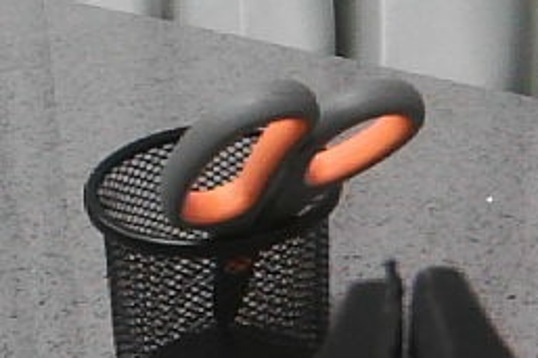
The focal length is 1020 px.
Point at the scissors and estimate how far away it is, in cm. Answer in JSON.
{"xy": [306, 151], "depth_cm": 31.2}
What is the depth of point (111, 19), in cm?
79.1
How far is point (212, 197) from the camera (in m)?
0.32
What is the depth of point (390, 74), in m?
0.71
